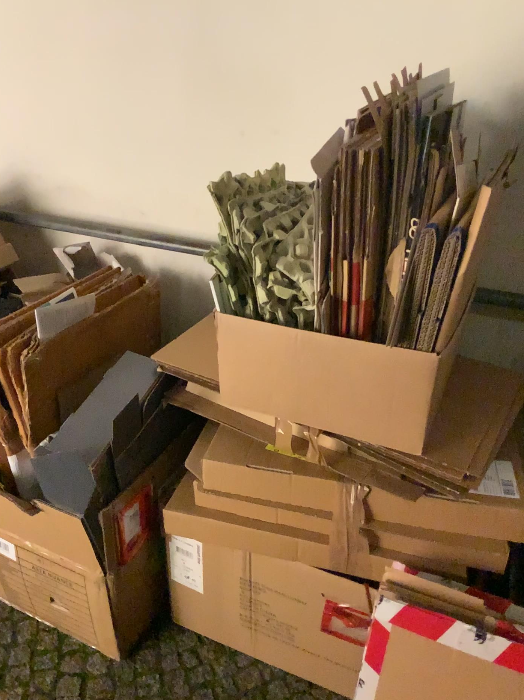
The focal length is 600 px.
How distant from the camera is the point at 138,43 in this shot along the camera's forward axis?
141cm

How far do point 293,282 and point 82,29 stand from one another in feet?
3.05

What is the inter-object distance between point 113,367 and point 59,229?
0.60 meters

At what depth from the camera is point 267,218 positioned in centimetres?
106

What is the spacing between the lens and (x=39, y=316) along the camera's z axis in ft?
4.03

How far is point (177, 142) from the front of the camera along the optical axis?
148 centimetres

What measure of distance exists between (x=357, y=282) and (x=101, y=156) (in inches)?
37.4

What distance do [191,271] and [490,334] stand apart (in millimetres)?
790

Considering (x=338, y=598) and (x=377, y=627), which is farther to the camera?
(x=338, y=598)

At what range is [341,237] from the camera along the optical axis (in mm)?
919

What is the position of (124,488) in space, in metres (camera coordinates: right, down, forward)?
(-0.29, 0.29, 1.26)

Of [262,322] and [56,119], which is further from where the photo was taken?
[56,119]

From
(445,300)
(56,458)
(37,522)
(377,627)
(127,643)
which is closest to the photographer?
(445,300)

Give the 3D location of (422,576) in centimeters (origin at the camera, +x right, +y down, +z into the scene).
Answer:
(28, 40, 105)

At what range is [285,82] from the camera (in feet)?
4.32

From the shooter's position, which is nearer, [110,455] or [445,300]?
[445,300]

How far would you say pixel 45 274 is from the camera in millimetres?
1759

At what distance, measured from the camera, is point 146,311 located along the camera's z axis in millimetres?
1521

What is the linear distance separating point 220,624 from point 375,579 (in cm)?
53

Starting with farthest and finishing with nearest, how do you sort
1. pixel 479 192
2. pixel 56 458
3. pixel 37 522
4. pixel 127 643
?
pixel 127 643 → pixel 37 522 → pixel 56 458 → pixel 479 192

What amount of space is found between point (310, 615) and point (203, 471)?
427mm

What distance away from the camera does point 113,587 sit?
4.53ft

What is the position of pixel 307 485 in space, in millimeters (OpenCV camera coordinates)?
(83, 248, 1088)
